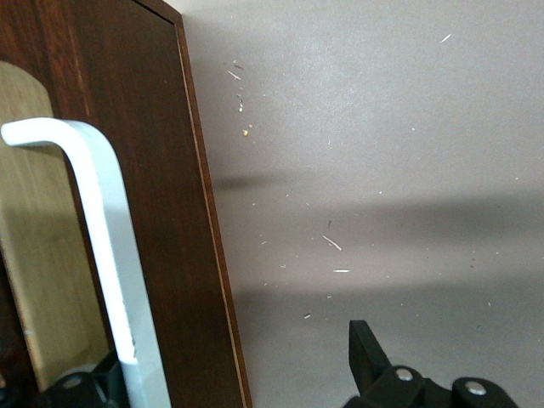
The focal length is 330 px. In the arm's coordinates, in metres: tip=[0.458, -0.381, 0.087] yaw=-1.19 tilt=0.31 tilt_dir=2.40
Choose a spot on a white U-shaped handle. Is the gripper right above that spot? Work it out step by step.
White U-shaped handle: pixel (89, 152)
Going straight down, the gripper lands at: (296, 260)
Offset right in the picture ≈ -0.037 m
Offset up in the picture ≈ 0.091 m
Picture right, in the arm's axes = (cos(yaw), sin(yaw)) = (cos(-1.19), sin(-1.19)) = (0.372, -0.928)
Picture up, in the arm's axes = (-sin(yaw), cos(yaw)) = (0.928, 0.372)
Move = offset right × picture right + offset up × picture up = -0.037 × (0.372, -0.928) + 0.091 × (0.928, 0.372) = (0.071, 0.068) m
Goal = tip + move = (0.458, -0.381) + (0.071, 0.068) = (0.529, -0.313) m
Length of the move = √(0.071² + 0.068²) = 0.098 m
Lined up (within 0.02 m)? 0.098 ≥ 0.02, so no
